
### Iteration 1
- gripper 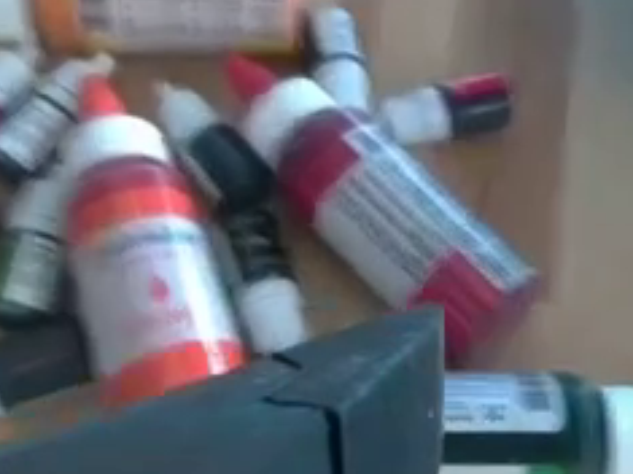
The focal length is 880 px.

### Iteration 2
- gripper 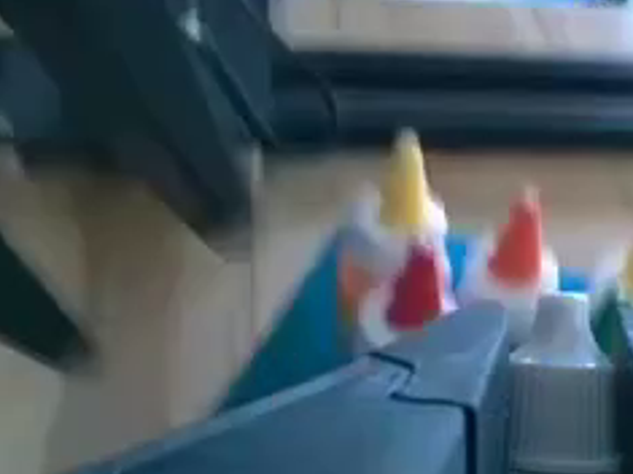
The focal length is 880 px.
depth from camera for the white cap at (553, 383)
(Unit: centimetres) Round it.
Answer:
approximately 9 centimeters
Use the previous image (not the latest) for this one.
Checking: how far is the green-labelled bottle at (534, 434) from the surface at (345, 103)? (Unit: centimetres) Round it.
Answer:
approximately 12 centimeters
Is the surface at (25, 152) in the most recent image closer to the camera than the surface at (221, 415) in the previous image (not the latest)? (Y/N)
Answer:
N
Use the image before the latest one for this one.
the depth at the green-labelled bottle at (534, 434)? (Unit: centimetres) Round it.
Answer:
approximately 21 centimeters
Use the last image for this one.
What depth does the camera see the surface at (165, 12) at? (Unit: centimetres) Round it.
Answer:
approximately 10 centimeters
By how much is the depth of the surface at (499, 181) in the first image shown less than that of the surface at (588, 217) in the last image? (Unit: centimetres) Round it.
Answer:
14 centimeters
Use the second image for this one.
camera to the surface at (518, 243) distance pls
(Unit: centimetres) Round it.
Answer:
approximately 23 centimeters
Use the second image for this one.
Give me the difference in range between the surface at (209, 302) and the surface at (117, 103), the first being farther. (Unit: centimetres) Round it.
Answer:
approximately 26 centimeters
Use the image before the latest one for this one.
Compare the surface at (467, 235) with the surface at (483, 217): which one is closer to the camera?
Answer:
the surface at (467, 235)
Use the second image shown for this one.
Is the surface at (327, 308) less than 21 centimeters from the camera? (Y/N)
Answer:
N
